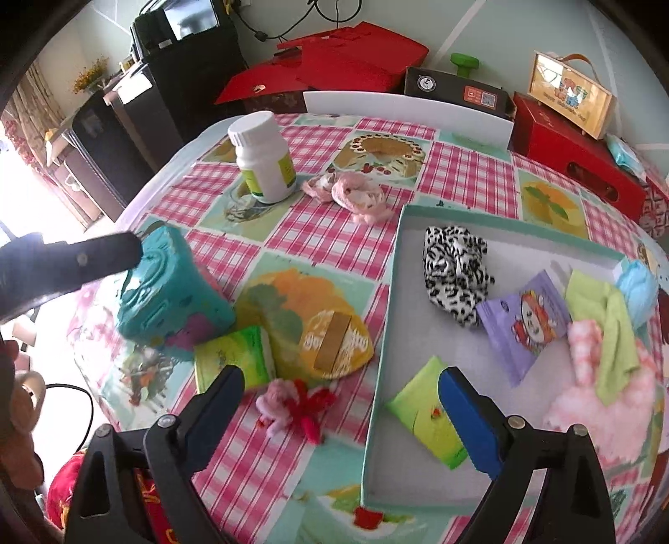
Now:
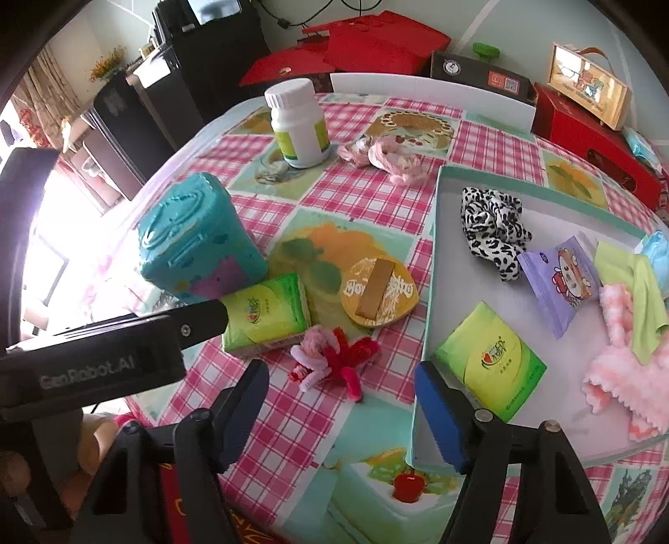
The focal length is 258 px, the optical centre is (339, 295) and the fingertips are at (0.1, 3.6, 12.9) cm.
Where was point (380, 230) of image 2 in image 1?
[341, 275]
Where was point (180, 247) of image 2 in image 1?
[150, 312]
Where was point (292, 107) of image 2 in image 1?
[255, 145]
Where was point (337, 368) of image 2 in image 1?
[298, 416]
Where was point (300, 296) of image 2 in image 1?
[262, 350]
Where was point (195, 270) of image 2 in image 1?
[166, 328]
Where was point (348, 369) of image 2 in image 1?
[307, 418]
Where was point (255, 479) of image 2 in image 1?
[235, 507]
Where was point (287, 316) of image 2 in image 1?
[252, 370]
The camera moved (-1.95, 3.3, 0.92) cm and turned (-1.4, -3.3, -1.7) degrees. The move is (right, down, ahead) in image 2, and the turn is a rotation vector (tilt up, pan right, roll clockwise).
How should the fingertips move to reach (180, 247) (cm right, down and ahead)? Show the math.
Same point in image 1: (150, 312)
Lens distortion: too large to triangulate
Depth: about 13.3 cm
Right of the camera: about -9.6 cm
Down from the camera: about -2.9 cm
Offset = (right, down, depth) - fingertips = (-9.6, -2.9, 13.3) - (0.1, 3.6, 12.9) = (-9.7, -6.5, 0.4) cm
If I closed now, would that point be between the fingertips? no
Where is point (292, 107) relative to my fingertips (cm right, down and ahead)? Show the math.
Same point in image 1: (255, 145)
Lens distortion: too large to triangulate
Depth: about 20.4 cm
Right of the camera: about -4.7 cm
Down from the camera: about -18.7 cm
Offset = (right, down, depth) - fingertips = (-4.7, -18.7, 20.4) - (0.1, 3.6, 12.9) = (-4.8, -22.3, 7.5) cm
If I closed now, would that point be between the fingertips? no
